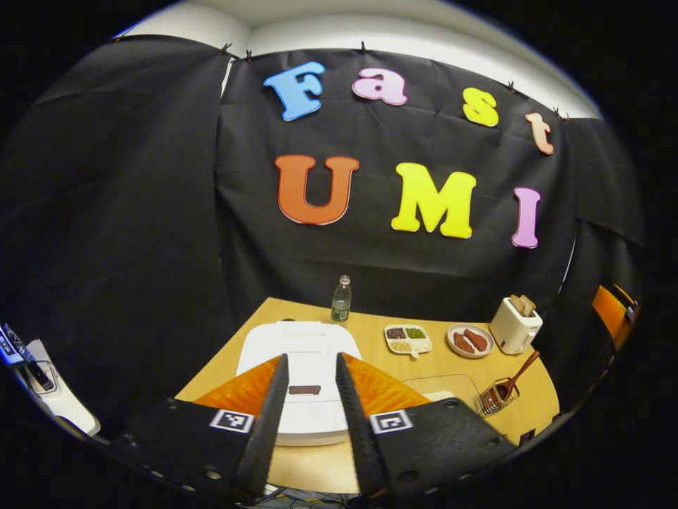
Question: please estimate depth for the table at x=434, y=367
I need it in meters. No need to be exact. Tell me briefly.
Answer: 0.54 m, roughly.

Question: Could you estimate how far the surface at x=460, y=259 is from the camera? I need it in meters. No need to be exact. Tell me briefly.
Answer: The camera is 0.85 m from the surface at x=460, y=259.

Question: For this image, determine the depth of the surface at x=427, y=330. I need it in meters. No need to be exact. Tell me briefly.
Answer: It's about 0.75 m away.

Question: Is the surface at x=145, y=240 or is the surface at x=501, y=341 the farther one from the camera? Tell me briefly.
Answer: The farther one is the surface at x=501, y=341.

Question: farther from camera: the surface at x=342, y=312 or the surface at x=225, y=333? Tell me briefly.
Answer: Looks like the surface at x=225, y=333.

Question: Judging from the image, how far is the surface at x=171, y=271 from the table at x=434, y=367? I need it in meters. No need to be exact. Tell me briefly.
Answer: Roughly 0.95 m in a straight line.

Question: Is it more than 1 m from the camera to the surface at x=171, y=271?
Answer: No.

